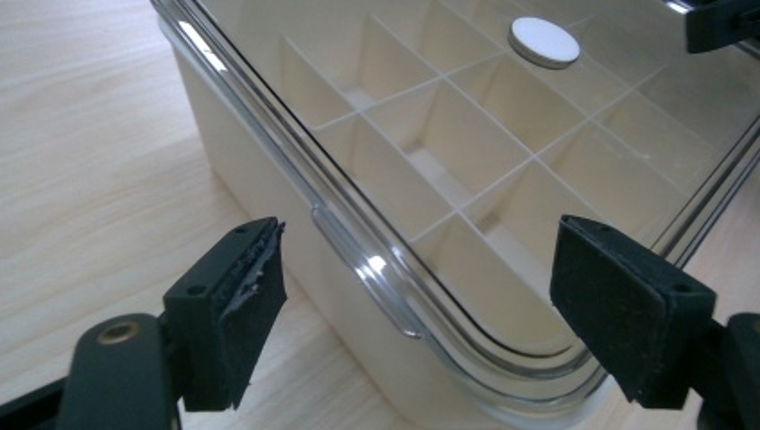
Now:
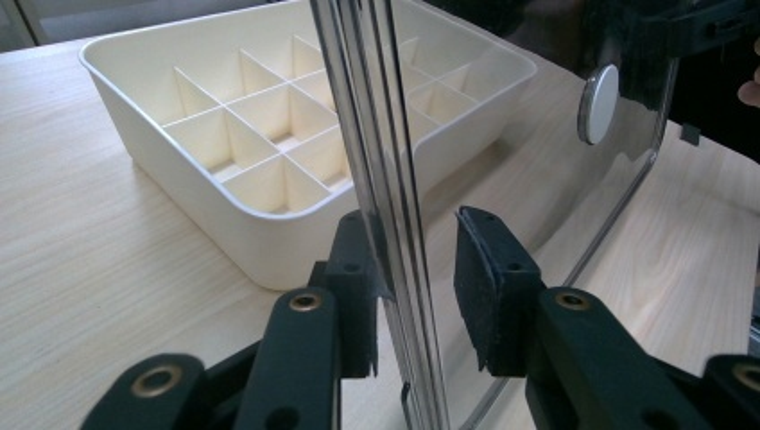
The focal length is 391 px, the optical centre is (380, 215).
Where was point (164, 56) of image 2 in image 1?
[271, 18]
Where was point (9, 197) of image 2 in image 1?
[44, 218]
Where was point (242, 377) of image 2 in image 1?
on the gripper
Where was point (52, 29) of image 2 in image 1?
out of view
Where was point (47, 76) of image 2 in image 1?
[100, 20]
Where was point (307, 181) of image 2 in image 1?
[492, 262]
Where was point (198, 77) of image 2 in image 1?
[309, 51]
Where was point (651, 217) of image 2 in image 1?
out of view
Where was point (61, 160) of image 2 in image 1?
[116, 158]
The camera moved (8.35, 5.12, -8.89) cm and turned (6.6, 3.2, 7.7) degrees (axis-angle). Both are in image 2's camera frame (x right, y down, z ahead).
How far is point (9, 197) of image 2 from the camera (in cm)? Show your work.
In image 1: (44, 218)
Lens distortion: small
Corrected for the turn = (44, 218) rotated by (-6.6, -3.2, -7.7) degrees = (6, 314)
Parallax in y = 314 - 197 = 117 px
Pixels from centre = 314 - 215 = 99 px
Depth = (focal length · move down - pixels from centre · move ahead) / parallax = (391 · 5.12 - 99 · (-8.89)) / 117 = (2001.92 - (-880.11)) / 117 = 2882.03 / 117 = 24.6 cm
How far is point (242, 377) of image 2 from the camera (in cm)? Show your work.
In image 1: it moves with the camera, so can't triangulate
Depth ≈ 6.7 cm
